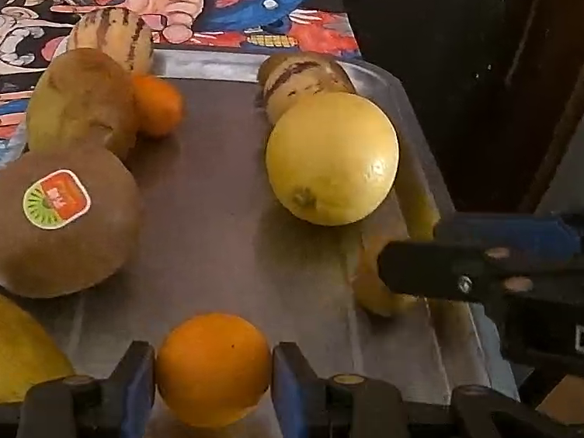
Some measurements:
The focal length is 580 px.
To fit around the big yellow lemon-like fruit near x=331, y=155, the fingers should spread 5.4 cm.
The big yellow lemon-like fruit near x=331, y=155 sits 21.6 cm from the camera.
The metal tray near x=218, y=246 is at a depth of 23.2 cm.
